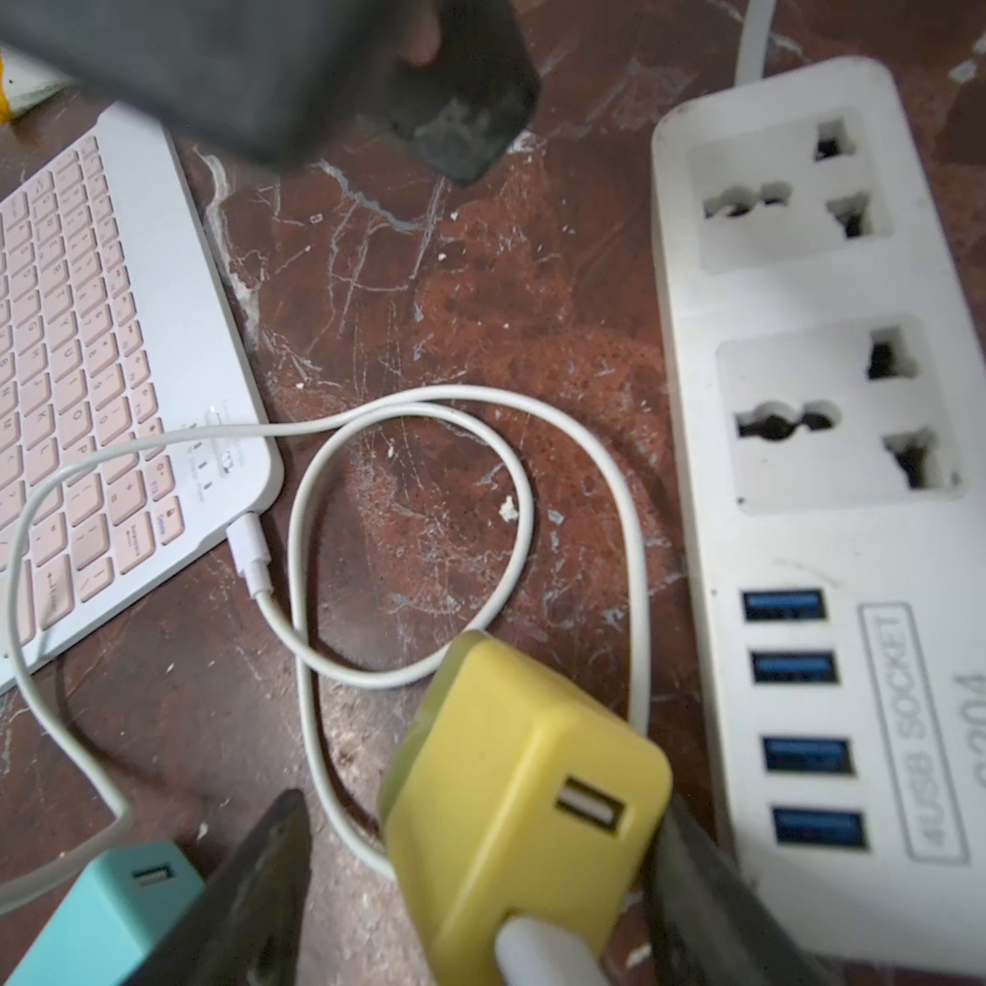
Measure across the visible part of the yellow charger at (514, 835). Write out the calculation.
Actual size ≈ 4.6 cm
Opposite edges: (388, 772), (626, 891)
Apparent size = √((626 - 388)² + (891 - 772)²) = 266 px
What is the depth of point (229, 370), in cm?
19.3
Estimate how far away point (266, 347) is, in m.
0.20
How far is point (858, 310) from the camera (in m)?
0.10
